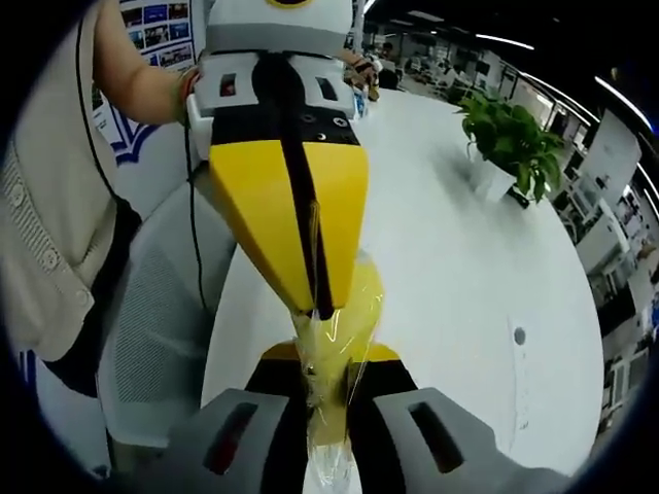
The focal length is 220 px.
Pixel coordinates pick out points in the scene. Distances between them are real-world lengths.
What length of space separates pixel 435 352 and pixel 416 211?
1.077ft

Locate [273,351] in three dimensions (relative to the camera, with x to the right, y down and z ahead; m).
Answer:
(-0.025, 0.047, 0.084)

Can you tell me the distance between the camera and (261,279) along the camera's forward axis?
37.9cm

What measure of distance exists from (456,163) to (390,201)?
0.404m

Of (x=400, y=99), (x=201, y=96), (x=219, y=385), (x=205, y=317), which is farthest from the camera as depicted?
(x=400, y=99)

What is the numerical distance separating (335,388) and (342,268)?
0.048 meters

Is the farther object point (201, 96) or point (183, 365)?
point (183, 365)

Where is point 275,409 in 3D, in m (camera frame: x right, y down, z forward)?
(-0.017, 0.052, 0.052)

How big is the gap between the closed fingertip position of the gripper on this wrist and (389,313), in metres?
0.247

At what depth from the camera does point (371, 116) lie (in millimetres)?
865

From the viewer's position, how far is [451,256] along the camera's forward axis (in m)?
0.422

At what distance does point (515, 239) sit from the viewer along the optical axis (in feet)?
1.517

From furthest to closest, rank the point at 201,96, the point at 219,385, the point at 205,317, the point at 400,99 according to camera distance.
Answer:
the point at 400,99
the point at 205,317
the point at 219,385
the point at 201,96

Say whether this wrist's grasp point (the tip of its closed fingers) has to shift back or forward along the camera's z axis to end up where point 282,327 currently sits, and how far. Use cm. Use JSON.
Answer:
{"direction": "forward", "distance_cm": 20.1}

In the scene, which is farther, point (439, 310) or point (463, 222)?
point (463, 222)

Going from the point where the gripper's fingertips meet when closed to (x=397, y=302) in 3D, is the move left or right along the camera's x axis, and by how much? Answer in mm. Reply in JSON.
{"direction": "right", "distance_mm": 107}

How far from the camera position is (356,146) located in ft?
0.236

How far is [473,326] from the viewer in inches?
12.87

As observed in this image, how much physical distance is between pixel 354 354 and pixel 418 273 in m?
0.366

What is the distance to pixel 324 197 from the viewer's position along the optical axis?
0.060 metres

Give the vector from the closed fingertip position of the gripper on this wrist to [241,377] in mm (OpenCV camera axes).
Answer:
(-151, 153, 145)

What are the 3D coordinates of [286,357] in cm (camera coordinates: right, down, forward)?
(-1.8, 4.8, 8.1)

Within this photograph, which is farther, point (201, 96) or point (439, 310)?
point (439, 310)

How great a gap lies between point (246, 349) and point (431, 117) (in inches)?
51.28

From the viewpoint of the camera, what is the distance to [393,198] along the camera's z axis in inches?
20.54

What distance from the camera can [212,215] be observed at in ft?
1.229

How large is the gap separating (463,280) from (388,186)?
11.98 inches
